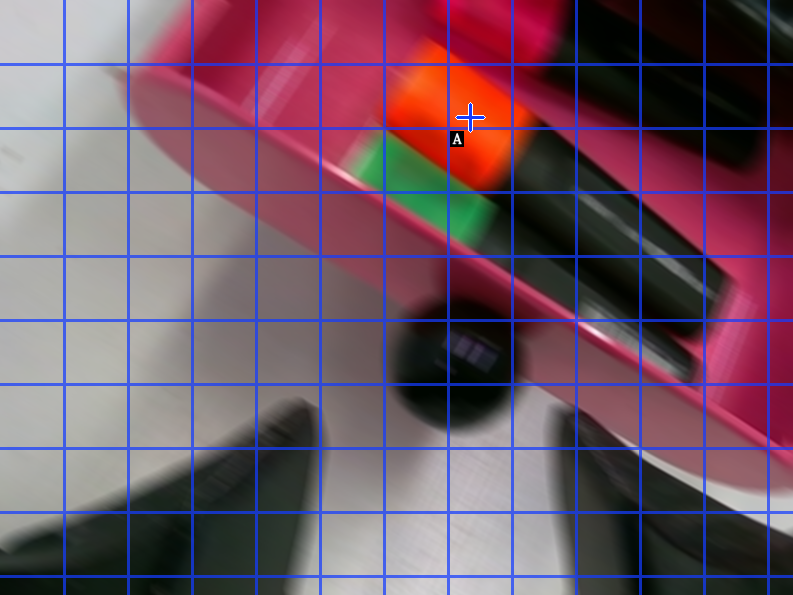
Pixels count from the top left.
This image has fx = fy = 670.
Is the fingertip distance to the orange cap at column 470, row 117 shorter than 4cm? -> No
